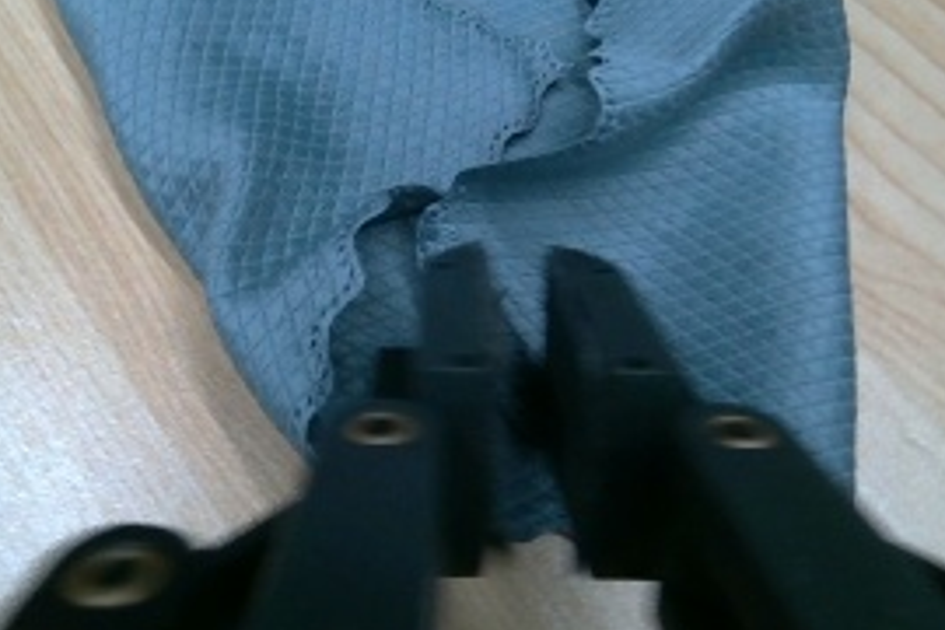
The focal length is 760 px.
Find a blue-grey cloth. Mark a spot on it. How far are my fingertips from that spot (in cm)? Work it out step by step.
Where the fingertips would meet: at (514, 331), depth ≈ 11.2 cm
Blue-grey cloth: at (425, 57), depth ≈ 11.9 cm
Ahead = object depth - fingertip depth = 11.9 - 11.2 = 0.7 cm
Right of the fingertips ≈ -1.3 cm
Down from the fingertips ≈ -4.2 cm
Total distance = √(ahead² + right² + down²) = √(0.7² + (-1.3)² + (-4.2)²) = 4.5 cm
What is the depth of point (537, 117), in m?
0.114
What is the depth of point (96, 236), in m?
0.116
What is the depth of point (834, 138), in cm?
11.2
